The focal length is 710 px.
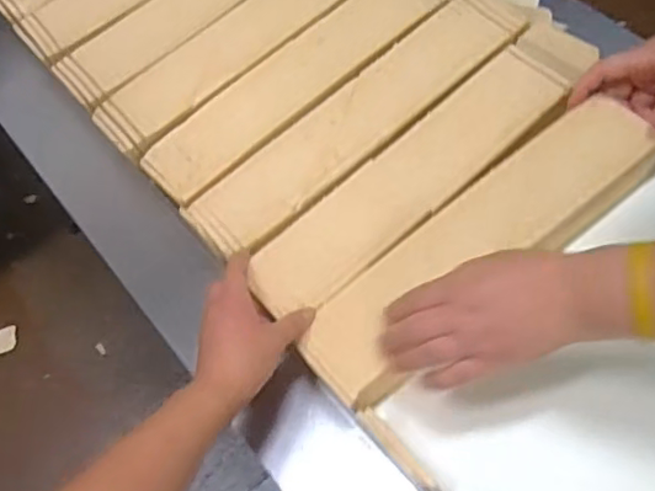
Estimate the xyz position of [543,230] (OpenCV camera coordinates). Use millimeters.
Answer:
(181, -13, 606)

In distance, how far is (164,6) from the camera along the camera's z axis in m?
0.77

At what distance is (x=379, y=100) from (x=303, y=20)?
0.14m

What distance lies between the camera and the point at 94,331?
165.5cm

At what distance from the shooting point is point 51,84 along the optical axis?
0.74 meters

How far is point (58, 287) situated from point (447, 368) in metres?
1.35

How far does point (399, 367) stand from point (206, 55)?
0.39 metres

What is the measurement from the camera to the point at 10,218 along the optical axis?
68.04 inches

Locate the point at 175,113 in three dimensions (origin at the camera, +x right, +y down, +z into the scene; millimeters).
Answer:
(-153, -133, 706)

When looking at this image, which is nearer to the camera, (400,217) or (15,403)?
(400,217)

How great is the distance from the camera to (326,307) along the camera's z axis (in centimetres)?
59.2

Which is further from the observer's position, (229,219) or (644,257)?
(229,219)

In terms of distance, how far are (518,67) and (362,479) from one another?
403 mm

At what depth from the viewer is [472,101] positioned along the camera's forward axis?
0.67m

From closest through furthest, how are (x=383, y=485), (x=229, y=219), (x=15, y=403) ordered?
(x=383, y=485) < (x=229, y=219) < (x=15, y=403)

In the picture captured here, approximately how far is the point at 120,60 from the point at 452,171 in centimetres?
37.2

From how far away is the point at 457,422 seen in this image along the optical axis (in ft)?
1.97

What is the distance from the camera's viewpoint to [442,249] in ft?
1.98

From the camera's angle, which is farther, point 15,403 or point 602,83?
point 15,403

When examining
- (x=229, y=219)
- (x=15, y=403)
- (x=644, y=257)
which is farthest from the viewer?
(x=15, y=403)

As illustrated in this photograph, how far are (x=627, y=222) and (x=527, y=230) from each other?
0.12m

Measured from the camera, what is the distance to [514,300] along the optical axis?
0.48 metres

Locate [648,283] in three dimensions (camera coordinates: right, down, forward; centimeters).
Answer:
(19.5, 2.3, 44.2)
